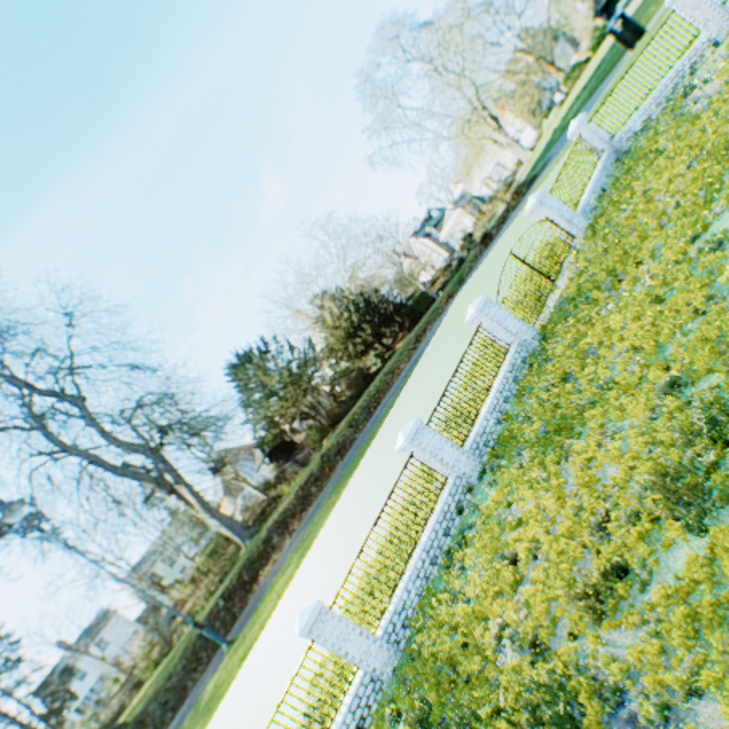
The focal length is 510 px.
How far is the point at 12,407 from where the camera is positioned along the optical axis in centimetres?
5748

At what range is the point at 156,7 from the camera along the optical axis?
5319cm

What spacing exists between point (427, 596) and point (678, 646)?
7946 mm

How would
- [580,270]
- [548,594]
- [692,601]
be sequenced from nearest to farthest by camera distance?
[692,601] → [548,594] → [580,270]

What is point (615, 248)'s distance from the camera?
14.5 metres

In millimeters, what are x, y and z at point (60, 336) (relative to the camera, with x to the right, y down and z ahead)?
(-33085, -2794, 59137)

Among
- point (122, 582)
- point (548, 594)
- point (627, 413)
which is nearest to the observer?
point (548, 594)

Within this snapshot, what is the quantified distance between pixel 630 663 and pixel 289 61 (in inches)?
2498

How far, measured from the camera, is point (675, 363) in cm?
814

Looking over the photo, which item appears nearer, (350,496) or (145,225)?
(350,496)

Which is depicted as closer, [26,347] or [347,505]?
[347,505]

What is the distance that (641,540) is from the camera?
629cm

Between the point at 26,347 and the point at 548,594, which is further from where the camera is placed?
the point at 26,347

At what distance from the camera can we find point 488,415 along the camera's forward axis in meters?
15.1

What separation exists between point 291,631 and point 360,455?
38991 mm

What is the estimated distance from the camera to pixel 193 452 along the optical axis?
64.1 meters

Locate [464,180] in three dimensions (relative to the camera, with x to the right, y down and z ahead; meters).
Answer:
(11.95, -21.32, 61.21)

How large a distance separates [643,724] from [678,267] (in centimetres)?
826

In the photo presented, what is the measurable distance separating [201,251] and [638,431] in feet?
201

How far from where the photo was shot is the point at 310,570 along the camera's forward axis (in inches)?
1455

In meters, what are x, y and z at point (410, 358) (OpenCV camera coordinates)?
(6.14, -0.52, 67.01)

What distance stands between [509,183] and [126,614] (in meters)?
66.5

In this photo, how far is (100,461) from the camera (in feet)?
199
